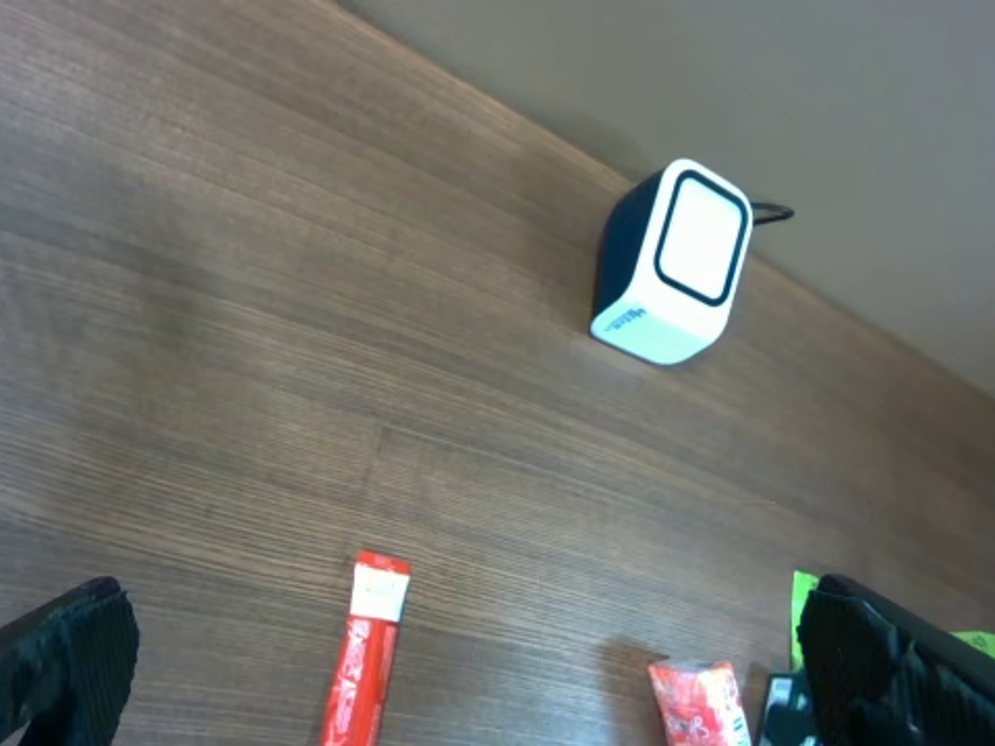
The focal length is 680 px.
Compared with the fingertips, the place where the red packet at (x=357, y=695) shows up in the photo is lower.
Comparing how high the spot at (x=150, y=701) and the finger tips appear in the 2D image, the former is lower.
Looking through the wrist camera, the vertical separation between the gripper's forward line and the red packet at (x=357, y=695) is 22.6 cm down.
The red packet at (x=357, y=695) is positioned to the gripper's left.
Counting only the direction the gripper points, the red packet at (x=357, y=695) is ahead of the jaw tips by 16.5 cm.
